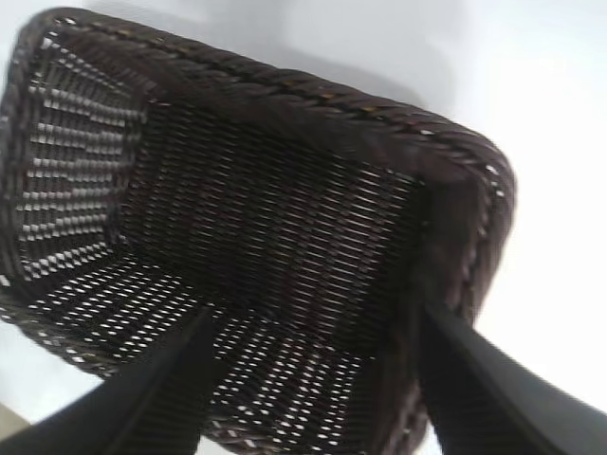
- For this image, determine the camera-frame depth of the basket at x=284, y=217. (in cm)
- Depth: 33.0 cm.
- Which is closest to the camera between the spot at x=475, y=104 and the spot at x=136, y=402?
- The spot at x=136, y=402.
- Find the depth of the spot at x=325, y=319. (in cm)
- Roughly 32.4 cm.
